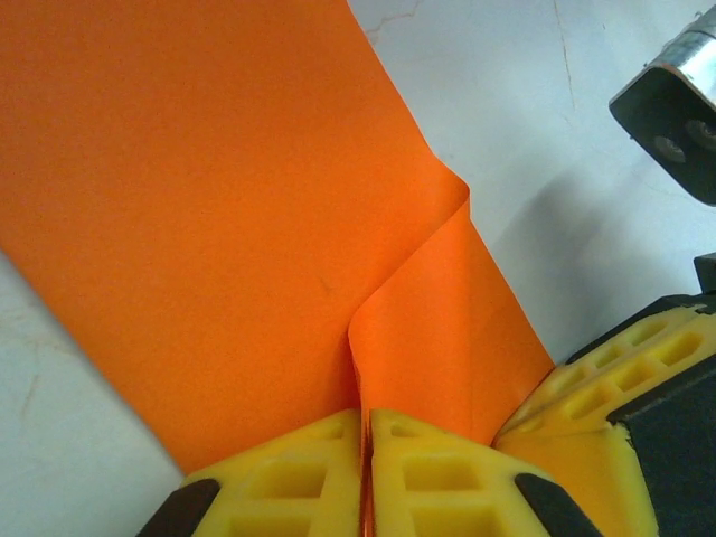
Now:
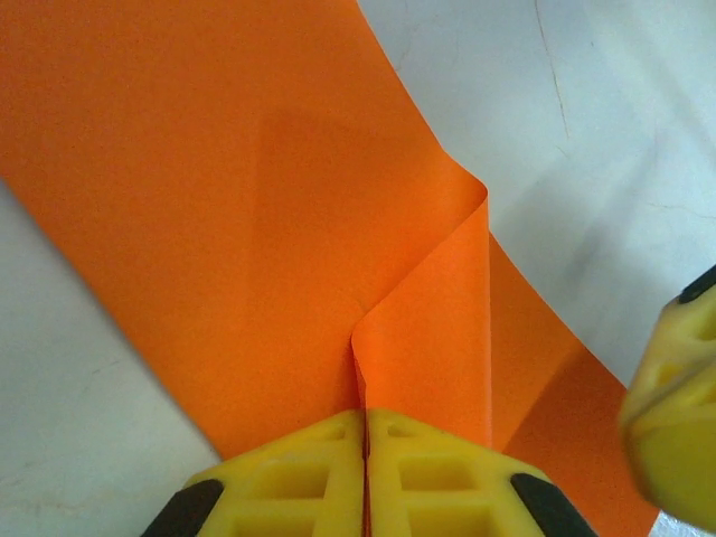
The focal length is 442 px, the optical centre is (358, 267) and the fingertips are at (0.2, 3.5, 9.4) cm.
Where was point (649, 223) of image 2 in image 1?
[649, 207]
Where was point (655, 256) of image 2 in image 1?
[653, 240]
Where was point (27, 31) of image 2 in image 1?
out of view
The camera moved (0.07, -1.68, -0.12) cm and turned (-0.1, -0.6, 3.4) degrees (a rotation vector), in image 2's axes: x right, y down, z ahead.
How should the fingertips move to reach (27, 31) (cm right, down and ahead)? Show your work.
Same point in image 1: out of view, so can't triangulate
Depth by eye ≈ 7.9 cm
Right of the camera ≈ -6.0 cm
Down from the camera ≈ -4.3 cm
Offset = (right, down, depth) - fingertips = (-6.0, -4.3, 7.9) - (0.2, 3.5, 9.4) = (-6.2, -7.8, -1.5) cm
If I closed now, would that point be between the fingertips? no
